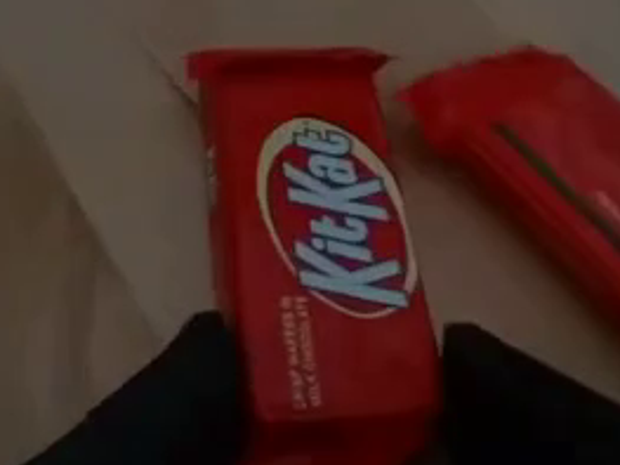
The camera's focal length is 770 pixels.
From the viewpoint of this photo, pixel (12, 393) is 0.101 m away.
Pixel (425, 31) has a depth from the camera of 0.147 m.
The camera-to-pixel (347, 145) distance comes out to 0.116 m.
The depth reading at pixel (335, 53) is 0.123 m.
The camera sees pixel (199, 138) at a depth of 0.127 m.
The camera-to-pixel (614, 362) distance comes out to 0.114 m.
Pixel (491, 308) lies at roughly 0.116 m from the camera.
